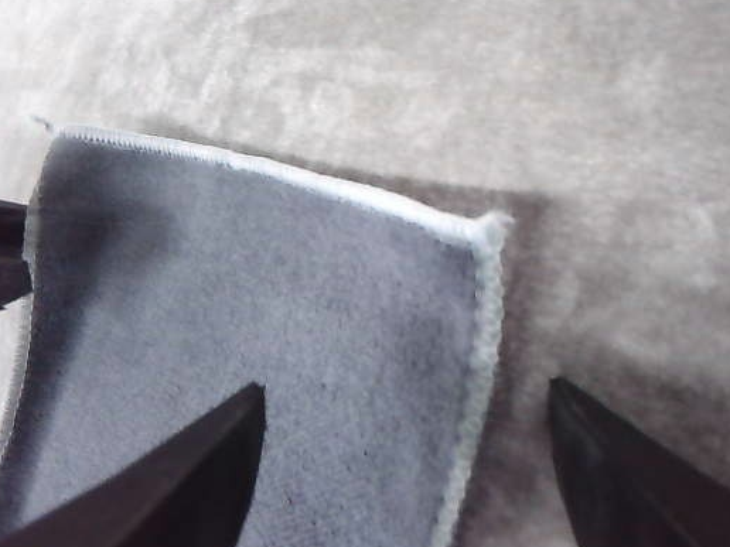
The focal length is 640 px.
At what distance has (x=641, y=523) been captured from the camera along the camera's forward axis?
84mm

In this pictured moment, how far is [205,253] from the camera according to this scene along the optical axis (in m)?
0.228

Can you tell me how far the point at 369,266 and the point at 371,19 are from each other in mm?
79

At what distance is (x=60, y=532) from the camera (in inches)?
3.07

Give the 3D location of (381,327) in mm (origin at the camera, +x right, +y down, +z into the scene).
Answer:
(4, 14, 163)

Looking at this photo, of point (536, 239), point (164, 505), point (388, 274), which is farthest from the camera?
point (388, 274)

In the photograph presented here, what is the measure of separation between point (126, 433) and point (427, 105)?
0.161m

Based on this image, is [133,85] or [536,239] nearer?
[536,239]

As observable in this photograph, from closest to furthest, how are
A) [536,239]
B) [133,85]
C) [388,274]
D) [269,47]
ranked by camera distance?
[536,239] → [388,274] → [269,47] → [133,85]

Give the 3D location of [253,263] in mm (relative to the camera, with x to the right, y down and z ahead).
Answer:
(-35, -3, 208)

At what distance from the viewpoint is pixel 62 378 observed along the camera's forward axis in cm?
28.1

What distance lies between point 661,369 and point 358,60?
128 mm

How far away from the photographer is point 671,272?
114mm

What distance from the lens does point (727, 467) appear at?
102mm

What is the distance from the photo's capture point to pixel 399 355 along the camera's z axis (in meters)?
0.157

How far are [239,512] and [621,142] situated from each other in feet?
0.329

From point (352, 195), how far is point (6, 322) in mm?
268

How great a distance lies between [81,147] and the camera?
0.260 meters

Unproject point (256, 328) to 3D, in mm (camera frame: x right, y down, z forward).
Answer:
(-33, 17, 199)

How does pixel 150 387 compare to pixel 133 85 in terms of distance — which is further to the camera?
pixel 133 85

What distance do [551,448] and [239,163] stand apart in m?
0.143

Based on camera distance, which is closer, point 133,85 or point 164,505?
point 164,505

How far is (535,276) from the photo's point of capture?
0.135 m
